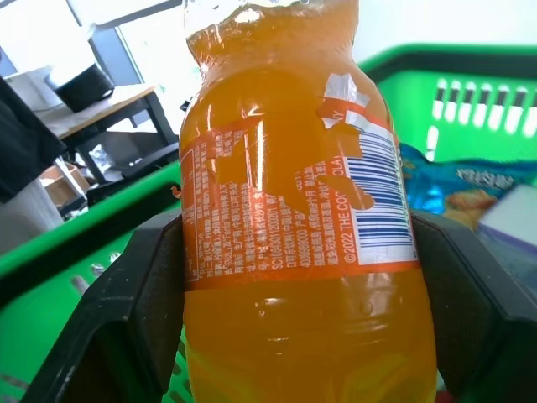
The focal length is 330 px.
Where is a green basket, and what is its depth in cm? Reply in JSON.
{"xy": [470, 75], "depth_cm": 26.9}
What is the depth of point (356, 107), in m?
0.08
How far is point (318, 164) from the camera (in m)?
0.07
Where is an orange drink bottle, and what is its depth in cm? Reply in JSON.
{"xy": [293, 167], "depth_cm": 7.3}
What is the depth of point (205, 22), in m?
0.10
